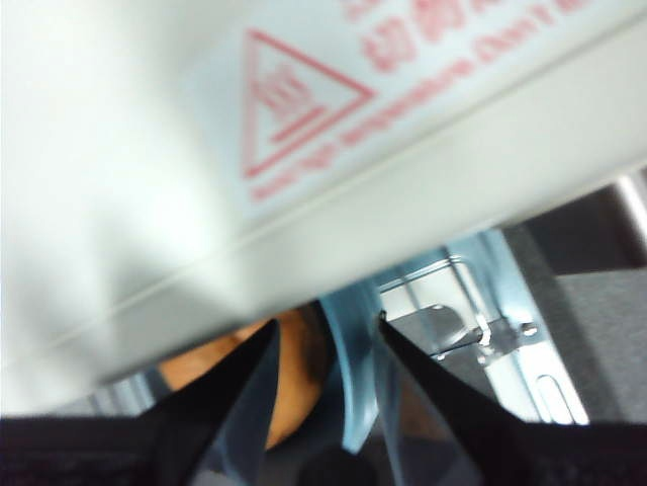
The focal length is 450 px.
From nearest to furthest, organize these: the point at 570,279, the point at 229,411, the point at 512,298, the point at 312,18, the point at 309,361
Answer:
1. the point at 312,18
2. the point at 229,411
3. the point at 309,361
4. the point at 512,298
5. the point at 570,279

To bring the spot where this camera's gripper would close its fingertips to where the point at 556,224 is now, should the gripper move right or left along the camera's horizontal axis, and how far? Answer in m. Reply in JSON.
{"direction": "right", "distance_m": 0.058}

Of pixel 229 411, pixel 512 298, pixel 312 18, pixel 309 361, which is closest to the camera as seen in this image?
pixel 312 18

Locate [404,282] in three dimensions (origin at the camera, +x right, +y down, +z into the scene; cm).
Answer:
(3.7, 2.1, 23.2)

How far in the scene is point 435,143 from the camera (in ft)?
0.175

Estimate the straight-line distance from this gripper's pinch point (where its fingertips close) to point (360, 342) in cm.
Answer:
1.0

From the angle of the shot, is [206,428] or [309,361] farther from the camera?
[309,361]

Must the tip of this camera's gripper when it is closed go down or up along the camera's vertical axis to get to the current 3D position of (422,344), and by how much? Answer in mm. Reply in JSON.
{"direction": "down", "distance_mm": 27}

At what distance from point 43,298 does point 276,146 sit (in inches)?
2.49

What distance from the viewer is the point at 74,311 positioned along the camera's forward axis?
0.088 meters

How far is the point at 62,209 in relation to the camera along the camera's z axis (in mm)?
85

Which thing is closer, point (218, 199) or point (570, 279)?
point (218, 199)

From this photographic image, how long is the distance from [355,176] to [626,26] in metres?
0.032

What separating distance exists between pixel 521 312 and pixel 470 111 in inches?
6.98

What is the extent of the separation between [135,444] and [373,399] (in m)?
0.102

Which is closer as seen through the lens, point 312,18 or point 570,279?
point 312,18

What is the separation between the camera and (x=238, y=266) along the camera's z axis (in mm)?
69

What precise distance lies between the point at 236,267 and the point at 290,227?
12 mm

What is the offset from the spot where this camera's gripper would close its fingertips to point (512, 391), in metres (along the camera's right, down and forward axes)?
(0.082, 0.042, 0.073)

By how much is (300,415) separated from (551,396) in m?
0.118

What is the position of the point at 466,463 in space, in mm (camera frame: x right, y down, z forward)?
(21, 35, 72)

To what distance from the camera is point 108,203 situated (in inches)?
3.12

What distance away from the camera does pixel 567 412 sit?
0.197m

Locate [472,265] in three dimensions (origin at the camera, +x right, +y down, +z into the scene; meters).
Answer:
(0.066, 0.011, 0.215)

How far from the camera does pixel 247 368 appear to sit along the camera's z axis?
98mm

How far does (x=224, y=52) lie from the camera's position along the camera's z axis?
0.064 meters

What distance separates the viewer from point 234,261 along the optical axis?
0.069m
